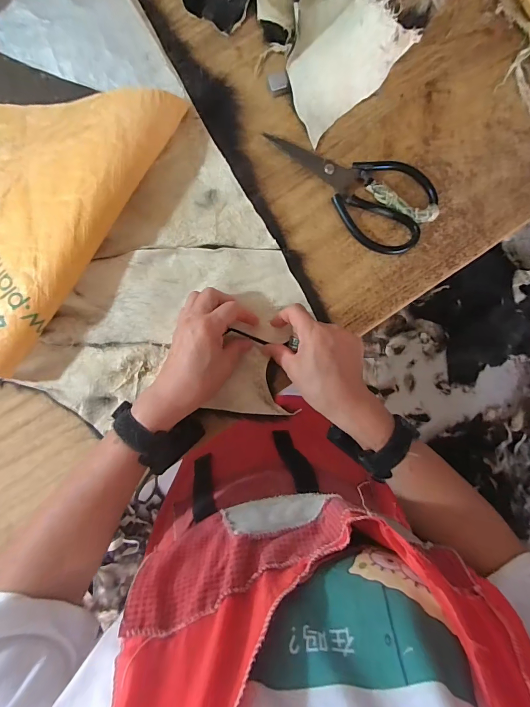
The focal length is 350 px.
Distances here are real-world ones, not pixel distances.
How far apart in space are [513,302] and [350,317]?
124.1 cm

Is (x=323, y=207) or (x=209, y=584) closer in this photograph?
(x=209, y=584)

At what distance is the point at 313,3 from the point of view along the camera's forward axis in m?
0.423

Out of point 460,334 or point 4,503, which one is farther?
point 460,334

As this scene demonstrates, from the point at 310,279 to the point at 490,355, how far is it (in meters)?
1.274

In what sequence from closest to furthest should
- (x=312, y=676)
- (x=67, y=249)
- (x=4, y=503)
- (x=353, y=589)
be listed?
(x=312, y=676)
(x=353, y=589)
(x=67, y=249)
(x=4, y=503)

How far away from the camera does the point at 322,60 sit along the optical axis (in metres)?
0.411

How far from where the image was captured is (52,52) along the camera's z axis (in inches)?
16.78

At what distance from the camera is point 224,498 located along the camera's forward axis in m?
0.465

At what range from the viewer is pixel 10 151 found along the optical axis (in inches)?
16.42

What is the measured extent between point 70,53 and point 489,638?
27.12 inches

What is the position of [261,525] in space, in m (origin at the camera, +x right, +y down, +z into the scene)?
(-0.003, 0.153, 0.313)

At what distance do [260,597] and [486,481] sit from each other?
1.404m

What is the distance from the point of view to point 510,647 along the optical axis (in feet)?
0.700

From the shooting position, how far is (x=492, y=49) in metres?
0.439

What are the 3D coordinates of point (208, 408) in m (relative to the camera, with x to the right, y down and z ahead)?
(-0.065, 0.063, 0.402)

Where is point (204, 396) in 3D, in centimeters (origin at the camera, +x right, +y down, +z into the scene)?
(-6.1, 4.3, 35.6)

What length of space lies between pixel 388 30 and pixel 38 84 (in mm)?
411

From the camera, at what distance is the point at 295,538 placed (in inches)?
11.37

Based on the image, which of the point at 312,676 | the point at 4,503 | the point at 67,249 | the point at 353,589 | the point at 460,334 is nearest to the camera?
the point at 312,676

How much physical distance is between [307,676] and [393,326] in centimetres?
129.0

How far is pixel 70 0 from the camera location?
1.361ft

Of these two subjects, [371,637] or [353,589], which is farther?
[353,589]
